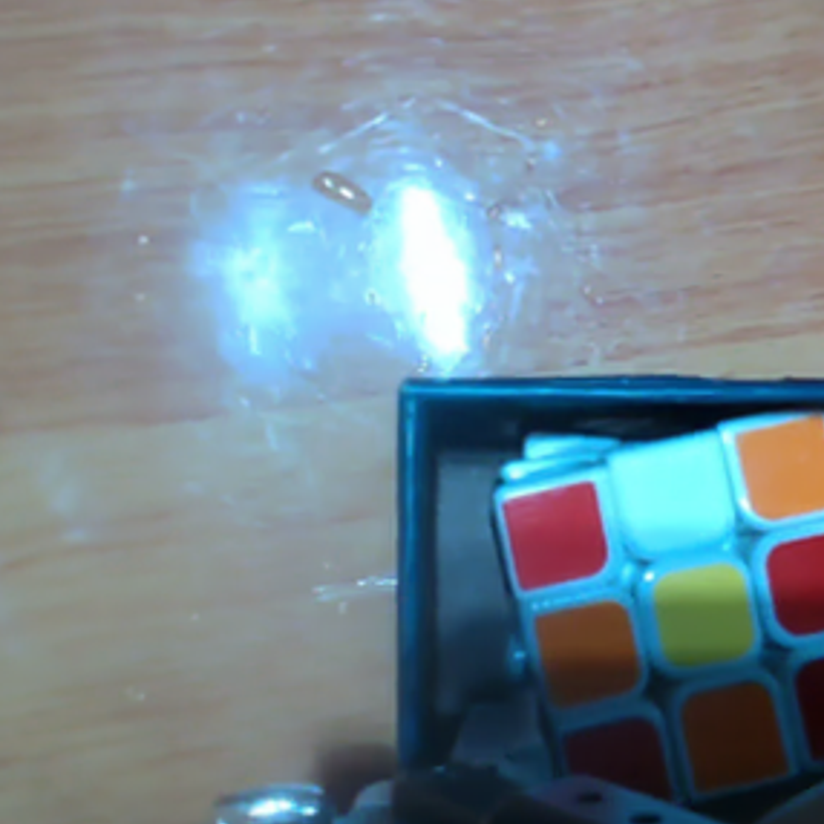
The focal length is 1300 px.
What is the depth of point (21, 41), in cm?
25.9
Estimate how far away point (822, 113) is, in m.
0.270
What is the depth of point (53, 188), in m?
0.259
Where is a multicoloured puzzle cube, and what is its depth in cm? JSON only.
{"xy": [678, 540], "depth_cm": 18.8}
